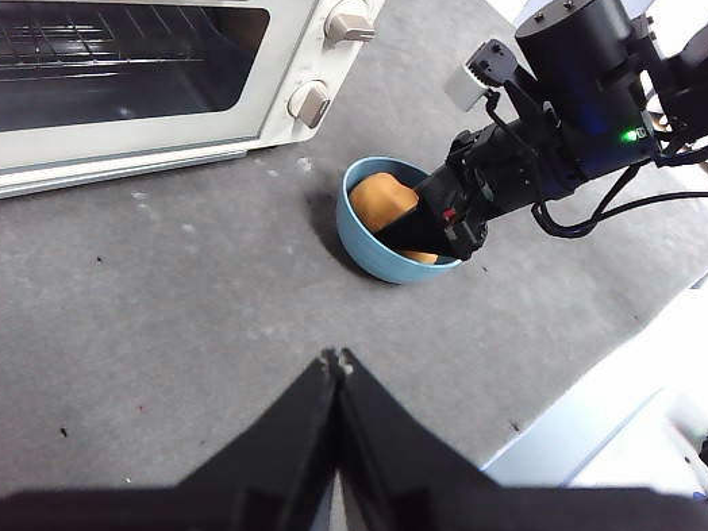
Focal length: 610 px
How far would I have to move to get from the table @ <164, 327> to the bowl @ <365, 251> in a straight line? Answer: 16.4 cm.
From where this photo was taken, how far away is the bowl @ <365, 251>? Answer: 48.0 cm.
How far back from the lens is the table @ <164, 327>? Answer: 39.8 cm.
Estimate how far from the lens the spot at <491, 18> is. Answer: 100.8 cm.
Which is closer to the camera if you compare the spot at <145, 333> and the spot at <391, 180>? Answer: The spot at <145, 333>.
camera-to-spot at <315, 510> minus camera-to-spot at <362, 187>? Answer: -41.0 cm.
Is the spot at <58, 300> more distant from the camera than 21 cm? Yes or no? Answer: Yes.
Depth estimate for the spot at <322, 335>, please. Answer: 45.3 cm.
